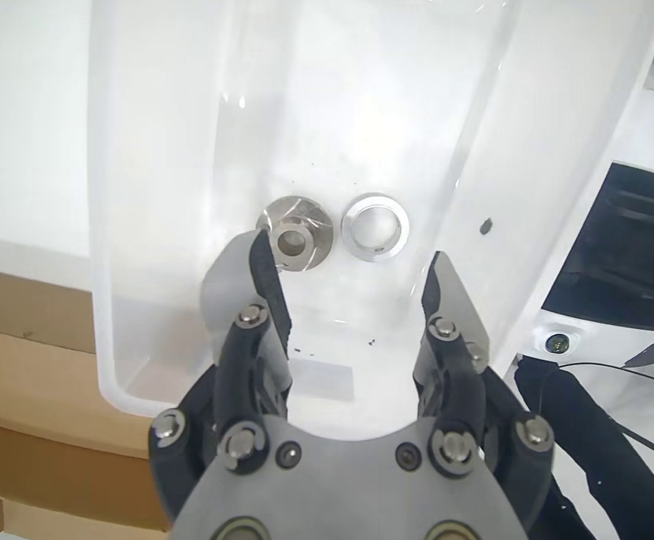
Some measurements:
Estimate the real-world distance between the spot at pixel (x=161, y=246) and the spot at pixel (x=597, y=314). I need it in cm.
78.6 centimetres
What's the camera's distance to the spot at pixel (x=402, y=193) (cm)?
The depth is 21.2 centimetres.
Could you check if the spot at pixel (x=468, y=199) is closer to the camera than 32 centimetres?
yes
